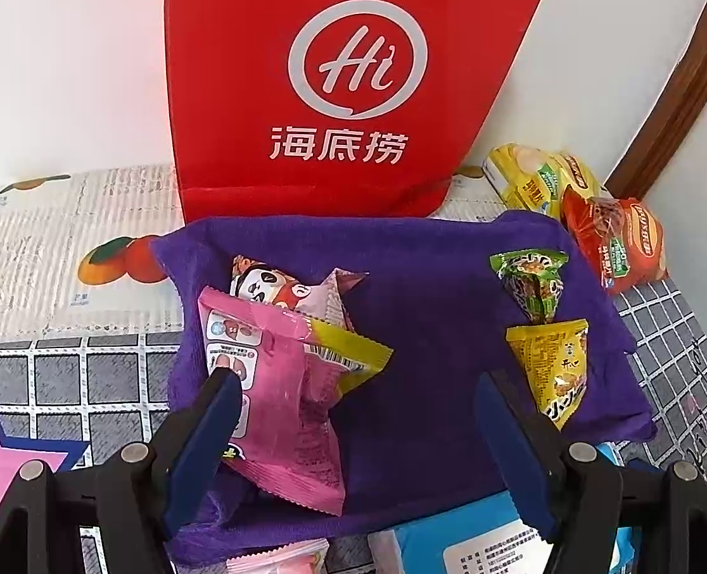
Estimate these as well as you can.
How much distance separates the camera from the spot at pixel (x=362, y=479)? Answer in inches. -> That's 8.4 inches.
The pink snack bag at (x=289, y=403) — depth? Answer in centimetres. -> 17.0 centimetres or so.
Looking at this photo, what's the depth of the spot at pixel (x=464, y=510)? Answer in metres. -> That's 0.162 metres.
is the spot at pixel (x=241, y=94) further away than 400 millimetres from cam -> No
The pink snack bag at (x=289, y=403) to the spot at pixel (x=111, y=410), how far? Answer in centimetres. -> It's about 12.5 centimetres.
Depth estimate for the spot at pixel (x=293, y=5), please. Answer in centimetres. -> Roughly 16.2 centimetres.
